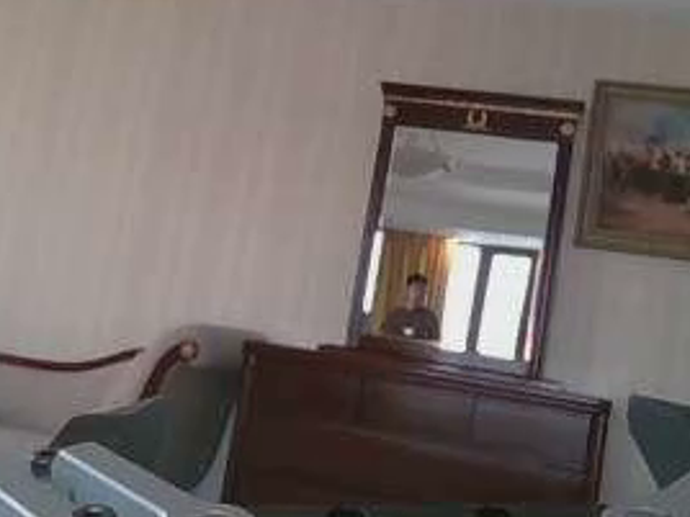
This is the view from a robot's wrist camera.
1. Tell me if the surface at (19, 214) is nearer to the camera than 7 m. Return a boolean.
True
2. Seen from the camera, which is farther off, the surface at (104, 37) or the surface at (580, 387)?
The surface at (104, 37), I'd say.
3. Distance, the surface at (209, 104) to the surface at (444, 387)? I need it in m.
approx 1.51 m
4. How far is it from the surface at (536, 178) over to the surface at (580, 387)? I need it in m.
Best guess: 0.73 m.
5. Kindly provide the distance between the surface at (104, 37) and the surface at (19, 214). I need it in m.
The distance is about 0.79 m.
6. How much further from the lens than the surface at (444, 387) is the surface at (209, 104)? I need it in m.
My estimate is 0.76 m.
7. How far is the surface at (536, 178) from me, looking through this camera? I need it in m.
The depth is 3.58 m.
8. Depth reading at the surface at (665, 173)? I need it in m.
Looks like 3.51 m.
